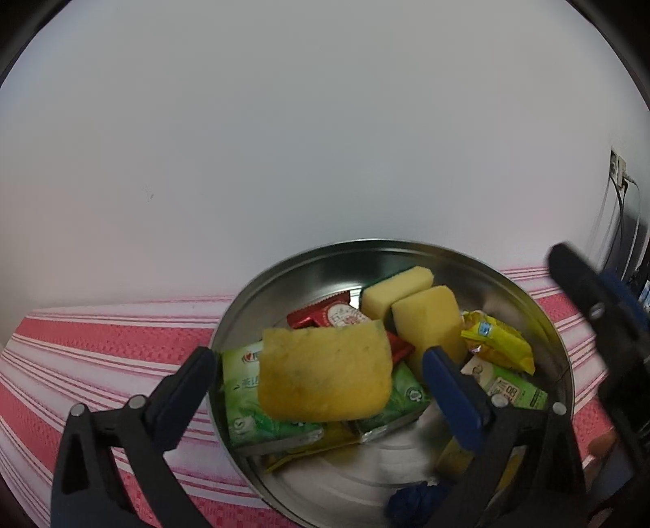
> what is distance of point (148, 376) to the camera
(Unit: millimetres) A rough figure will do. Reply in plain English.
The distance between the lens and point (148, 376) is 178 mm.
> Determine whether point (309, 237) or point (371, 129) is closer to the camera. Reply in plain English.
Between point (309, 237) and point (371, 129), the one closer to the camera is point (371, 129).
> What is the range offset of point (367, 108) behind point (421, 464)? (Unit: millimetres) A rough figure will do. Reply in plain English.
With point (421, 464) set to zero depth, point (367, 108) sits at 55 mm.
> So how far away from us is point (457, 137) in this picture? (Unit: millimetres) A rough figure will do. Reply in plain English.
The estimated depth of point (457, 137) from the camera is 192 mm.
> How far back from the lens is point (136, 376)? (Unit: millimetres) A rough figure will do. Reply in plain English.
Point (136, 376) is at a depth of 176 mm.
